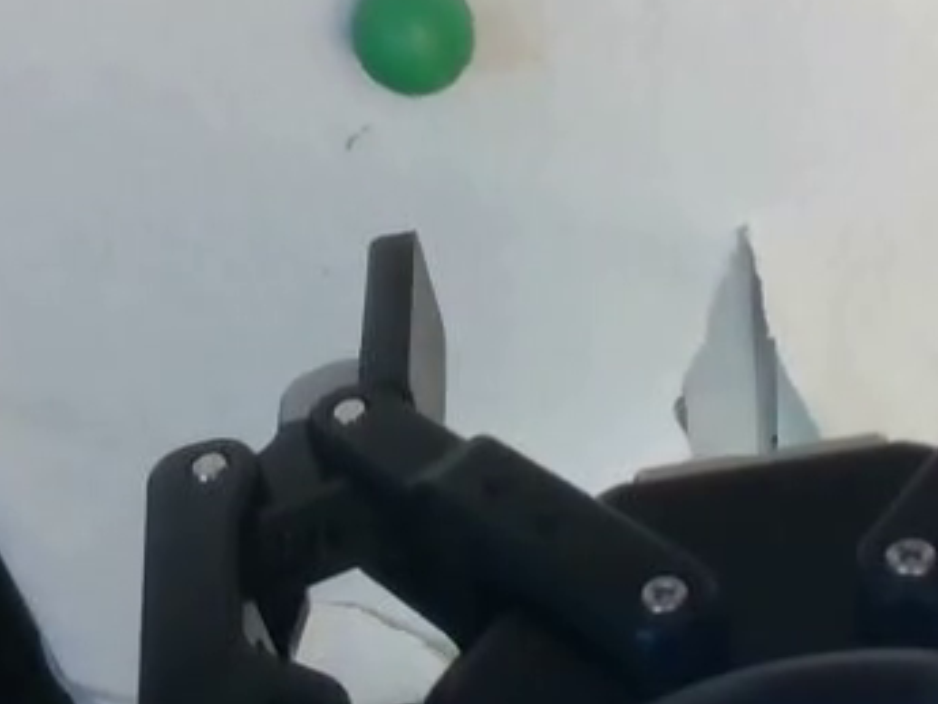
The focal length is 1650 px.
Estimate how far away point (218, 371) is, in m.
0.73
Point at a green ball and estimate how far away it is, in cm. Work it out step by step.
Location: (414, 17)
Edges: (352, 31), (471, 31)
Size in pixels = 471 - 352 = 119 px
Actual size ~ 4.1 cm
Depth = focal length * actual size / size in pixels = 1650 * 4.1 / 119 = 56.8 cm
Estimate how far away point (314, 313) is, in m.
0.70
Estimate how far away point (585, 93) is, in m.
0.62
